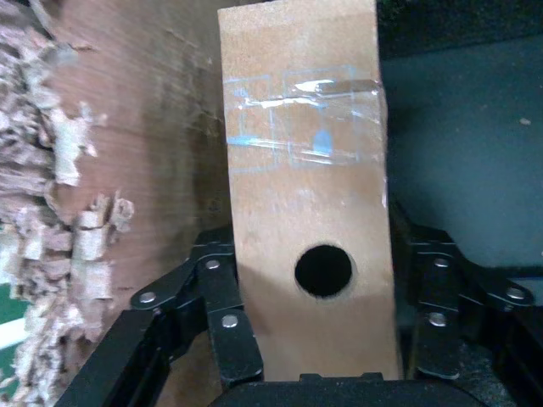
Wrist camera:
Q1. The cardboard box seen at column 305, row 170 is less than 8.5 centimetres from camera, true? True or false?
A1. False.

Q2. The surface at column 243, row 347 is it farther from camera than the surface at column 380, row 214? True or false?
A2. False.

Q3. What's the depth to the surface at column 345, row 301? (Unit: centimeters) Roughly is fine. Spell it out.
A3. Twelve centimetres.

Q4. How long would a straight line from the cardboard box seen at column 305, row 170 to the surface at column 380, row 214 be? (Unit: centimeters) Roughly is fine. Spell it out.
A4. Three centimetres.

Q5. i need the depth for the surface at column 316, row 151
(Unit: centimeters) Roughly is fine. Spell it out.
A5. Thirteen centimetres.

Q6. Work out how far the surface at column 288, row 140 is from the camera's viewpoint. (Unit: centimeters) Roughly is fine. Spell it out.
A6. Thirteen centimetres.

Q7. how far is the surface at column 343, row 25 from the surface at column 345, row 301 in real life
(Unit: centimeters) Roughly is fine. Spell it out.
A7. Nine centimetres.

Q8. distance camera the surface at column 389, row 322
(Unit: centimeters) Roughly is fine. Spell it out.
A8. Twelve centimetres.

